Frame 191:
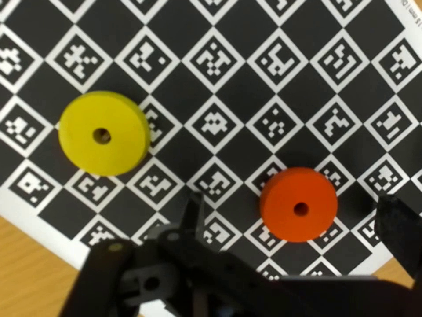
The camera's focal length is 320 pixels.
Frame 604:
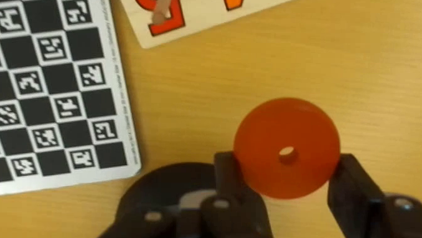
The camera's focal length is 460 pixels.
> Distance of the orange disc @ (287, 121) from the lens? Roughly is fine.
Seen from the camera, the orange disc @ (287, 121) lies at a depth of 157 mm.
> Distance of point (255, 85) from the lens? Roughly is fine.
The estimated depth of point (255, 85) from the camera is 304 mm.
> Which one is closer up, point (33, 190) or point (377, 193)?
In the depth comparison of point (33, 190) and point (377, 193), the closer one is point (377, 193).
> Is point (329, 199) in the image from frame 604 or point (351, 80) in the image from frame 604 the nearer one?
Looking at point (329, 199) in the image from frame 604 and point (351, 80) in the image from frame 604, the camera sits closer to point (329, 199) in the image from frame 604.
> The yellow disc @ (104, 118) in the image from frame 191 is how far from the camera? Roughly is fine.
The yellow disc @ (104, 118) in the image from frame 191 lies at roughly 135 mm from the camera.
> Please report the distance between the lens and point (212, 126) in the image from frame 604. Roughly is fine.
Point (212, 126) in the image from frame 604 is at a depth of 318 mm.
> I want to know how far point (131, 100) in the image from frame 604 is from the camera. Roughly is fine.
Looking through the camera, point (131, 100) in the image from frame 604 is about 305 mm away.
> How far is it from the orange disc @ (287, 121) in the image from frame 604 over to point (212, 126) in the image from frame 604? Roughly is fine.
Going straight from the orange disc @ (287, 121) in the image from frame 604 to point (212, 126) in the image from frame 604 covers 162 mm.
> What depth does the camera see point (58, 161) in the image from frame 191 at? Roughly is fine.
Along the camera's viewing axis, point (58, 161) in the image from frame 191 is 151 mm out.
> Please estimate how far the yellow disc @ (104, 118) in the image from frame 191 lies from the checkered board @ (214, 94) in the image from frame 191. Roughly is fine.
The distance from the yellow disc @ (104, 118) in the image from frame 191 to the checkered board @ (214, 94) in the image from frame 191 is 47 mm.
